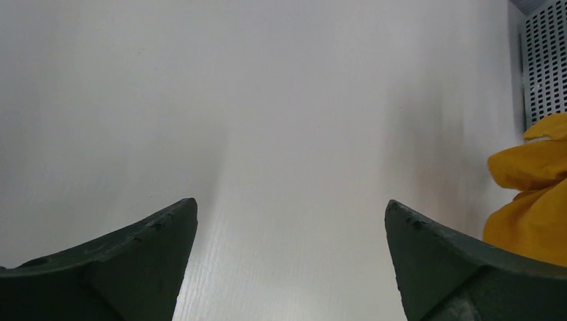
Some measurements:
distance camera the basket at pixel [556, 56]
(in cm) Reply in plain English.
The z-distance from the camera to the basket at pixel [556, 56] is 54.8 cm.
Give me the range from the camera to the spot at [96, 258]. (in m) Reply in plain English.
From where the picture was taken, the spot at [96, 258] is about 0.078 m away.
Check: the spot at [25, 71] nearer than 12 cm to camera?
no
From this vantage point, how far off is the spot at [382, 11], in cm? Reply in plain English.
The range from the camera to the spot at [382, 11] is 42.9 cm.
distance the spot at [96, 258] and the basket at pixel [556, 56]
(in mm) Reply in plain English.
The distance from the spot at [96, 258] to the basket at pixel [556, 56] is 744 mm.
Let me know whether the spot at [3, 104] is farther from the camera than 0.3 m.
no
